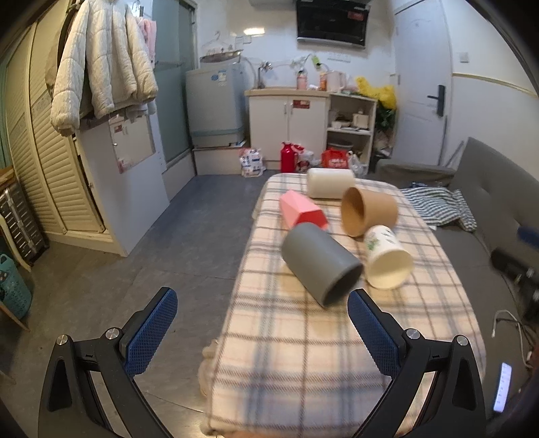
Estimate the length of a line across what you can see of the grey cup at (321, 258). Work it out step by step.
Physical size ≈ 6.7 cm
Endpoints: (298, 279), (339, 244)
Size in pixels = sqrt((339 - 298)^2 + (279 - 244)^2) = 54 px
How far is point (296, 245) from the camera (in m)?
0.260
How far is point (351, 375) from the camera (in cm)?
16.9
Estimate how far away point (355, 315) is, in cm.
9.6
